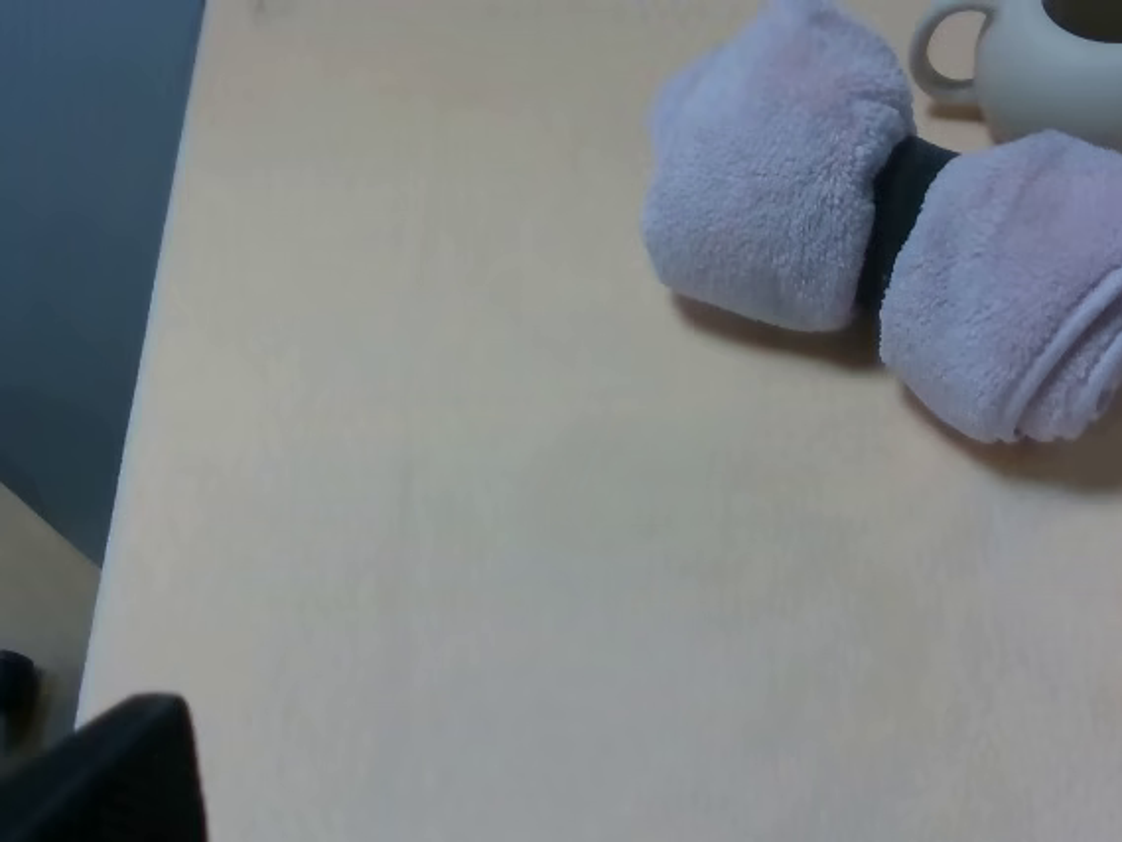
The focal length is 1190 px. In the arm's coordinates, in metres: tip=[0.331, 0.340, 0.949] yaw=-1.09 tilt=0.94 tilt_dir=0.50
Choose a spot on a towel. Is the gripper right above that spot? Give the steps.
Towel: pixel (777, 129)
Going straight down, the gripper lands: below the picture
Gap right in the picture ≈ 0.038 m
Gap up in the picture ≈ 0.254 m
Picture right, in the arm's axes = (cos(yaw), sin(yaw)) = (cos(-1.09), sin(-1.09)) = (0.462, -0.887)
Picture up, in the arm's axes = (-sin(yaw), cos(yaw)) = (0.887, 0.462)
Move = gap right × picture right + gap up × picture up = 0.038 × (0.462, -0.887) + 0.254 × (0.887, 0.462) = (0.243, 0.084) m
Target = tip + move = (0.331, 0.340) + (0.243, 0.084) = (0.574, 0.424) m
Distance to move = √(0.243² + 0.084²) = 0.257 m
Lined up (within 0.02 m)? 0.257 ≥ 0.02, so no
